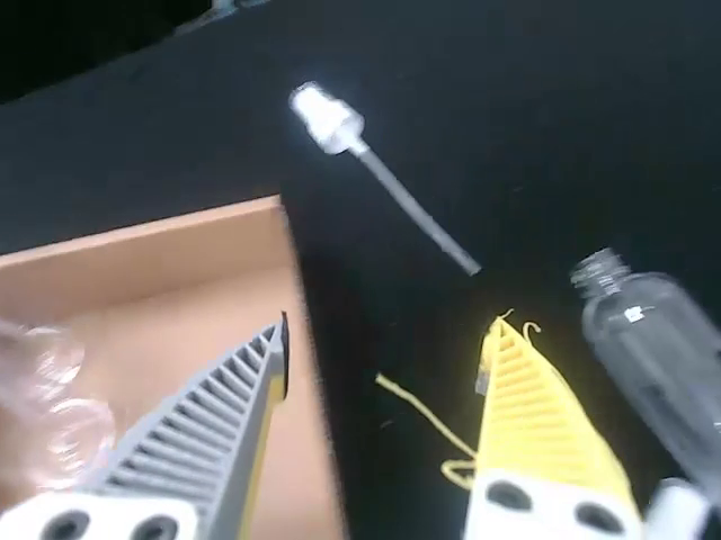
hey which is further back, the spot at pixel x=493, y=415 or the spot at pixel x=325, y=515
Return JSON. Answer: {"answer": "spot at pixel x=325, y=515"}
hey which is further back, the spot at pixel x=598, y=416 or the spot at pixel x=625, y=37
Return JSON. Answer: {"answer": "spot at pixel x=625, y=37"}
hey which is further back, the spot at pixel x=69, y=513 or the spot at pixel x=472, y=66
Return JSON. Answer: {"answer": "spot at pixel x=472, y=66"}
What depth does the camera see the spot at pixel x=620, y=438 at, in m? Return JSON. Answer: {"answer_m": 0.228}
Measure the straight-line distance from the spot at pixel x=493, y=415 to the spot at pixel x=620, y=438. Answer in m. Return JSON. Answer: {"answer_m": 0.168}
